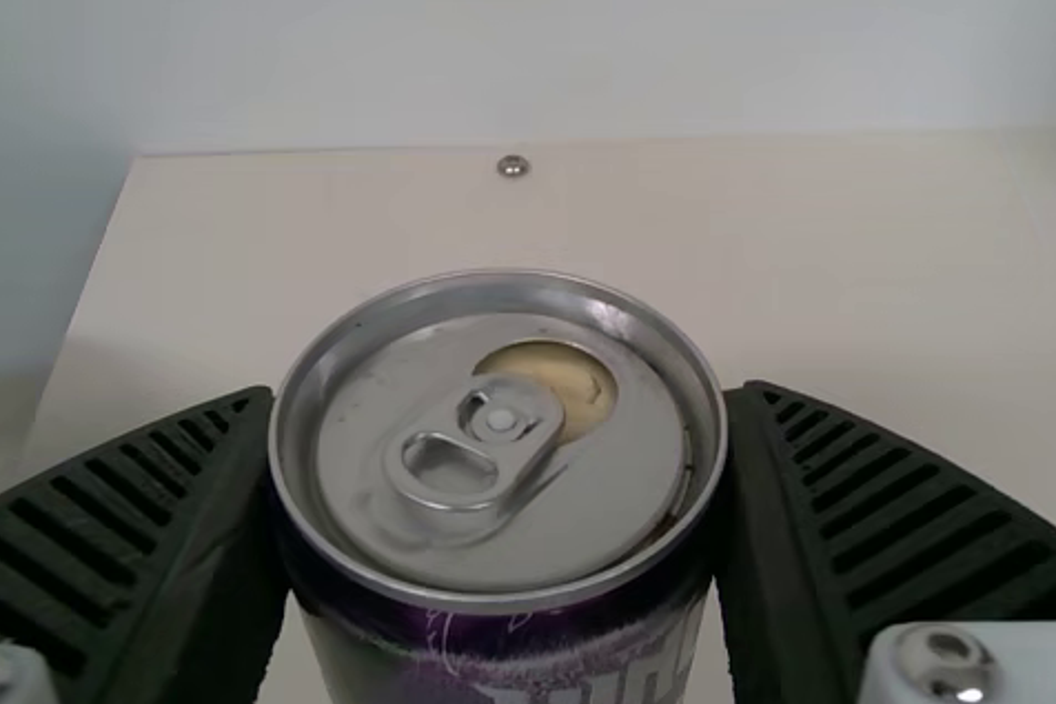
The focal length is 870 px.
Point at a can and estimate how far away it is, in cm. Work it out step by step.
Position in the image: (495, 445)
Edge pixels: (291, 577), (708, 577)
Size in pixels = 708 − 291 = 417 px
True size ≈ 5.0 cm
Depth = focal length × true size ÷ size in pixels = 870 × 5.0 ÷ 417 = 10.4 cm
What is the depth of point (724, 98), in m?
0.390
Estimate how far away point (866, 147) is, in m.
0.403
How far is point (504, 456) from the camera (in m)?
0.105
